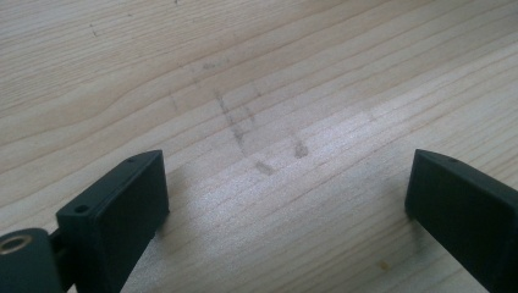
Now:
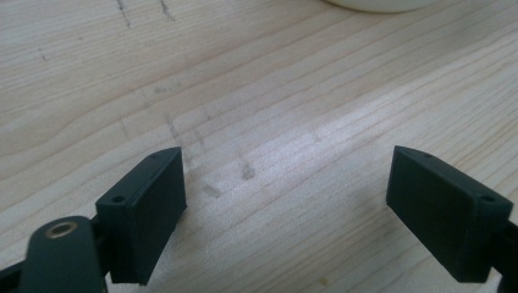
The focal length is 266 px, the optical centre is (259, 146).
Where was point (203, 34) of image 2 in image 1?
[251, 11]
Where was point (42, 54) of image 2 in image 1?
[93, 30]
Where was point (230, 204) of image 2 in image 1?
[283, 182]
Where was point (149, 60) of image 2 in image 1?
[197, 36]
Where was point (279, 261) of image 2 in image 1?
[335, 242]
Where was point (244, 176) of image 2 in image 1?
[297, 154]
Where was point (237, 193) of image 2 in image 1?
[290, 171]
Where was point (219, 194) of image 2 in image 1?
[271, 171]
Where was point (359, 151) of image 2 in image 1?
[418, 133]
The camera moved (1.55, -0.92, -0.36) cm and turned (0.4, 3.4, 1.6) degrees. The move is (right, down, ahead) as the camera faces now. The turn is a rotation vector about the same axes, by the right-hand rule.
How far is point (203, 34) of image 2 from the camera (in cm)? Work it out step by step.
Same point in image 1: (251, 11)
Lens distortion: small
Corrected for the turn = (251, 11) rotated by (-0.4, -3.4, -1.6) degrees = (231, 13)
Shift in x = 231 - 203 = 28 px
Pixels from centre = 231 - 259 = -28 px
Depth = (focal length · move right - pixels from centre · move ahead) / shift = (266 · 1.55 - (-28) · (-0.36)) / 28 = (412.3 - 10.08) / 28 = 402.22 / 28 = 14.4 cm
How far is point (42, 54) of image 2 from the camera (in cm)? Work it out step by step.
Same point in image 1: (93, 30)
Lens distortion: small
Corrected for the turn = (93, 30) rotated by (-0.4, -3.4, -1.6) degrees = (67, 33)
Shift in x = 67 - 42 = 25 px
Pixels from centre = 67 - 259 = -192 px
Depth = (focal length · move right - pixels from centre · move ahead) / shift = (266 · 1.55 - (-192) · (-0.36)) / 25 = (412.3 - 69.12) / 25 = 343.18 / 25 = 13.7 cm
